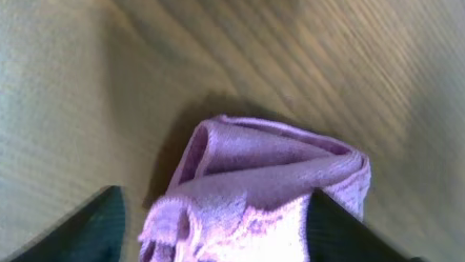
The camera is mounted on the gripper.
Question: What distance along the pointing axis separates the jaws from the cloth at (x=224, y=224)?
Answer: ~0.040 metres

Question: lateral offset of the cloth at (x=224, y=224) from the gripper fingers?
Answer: right 0.007 metres

